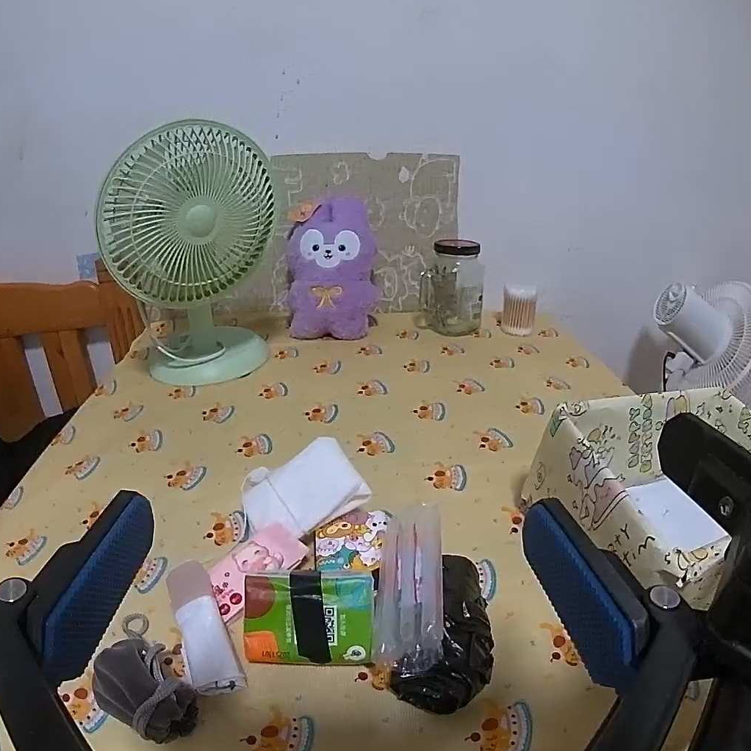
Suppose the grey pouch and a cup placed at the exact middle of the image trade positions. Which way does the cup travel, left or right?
Left
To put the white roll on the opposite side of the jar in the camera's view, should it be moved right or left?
Right
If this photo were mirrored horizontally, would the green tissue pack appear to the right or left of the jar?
Right
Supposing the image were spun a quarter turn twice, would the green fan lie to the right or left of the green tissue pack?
Right
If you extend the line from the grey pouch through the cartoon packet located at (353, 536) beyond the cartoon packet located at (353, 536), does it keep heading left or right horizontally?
Right
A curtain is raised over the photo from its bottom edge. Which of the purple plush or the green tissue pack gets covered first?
The green tissue pack
